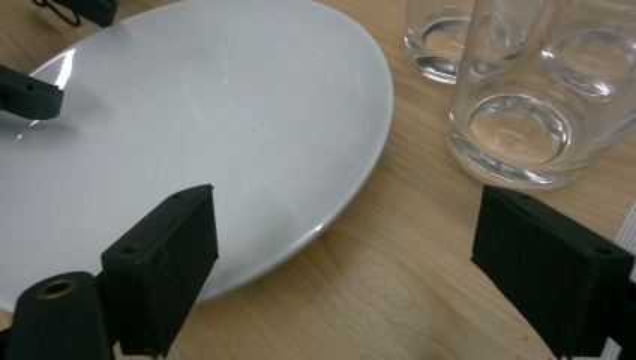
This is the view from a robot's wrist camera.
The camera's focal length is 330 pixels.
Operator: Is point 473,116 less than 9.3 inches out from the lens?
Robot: Yes
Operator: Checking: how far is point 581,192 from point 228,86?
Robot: About 7.4 inches
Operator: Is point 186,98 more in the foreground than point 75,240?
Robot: No
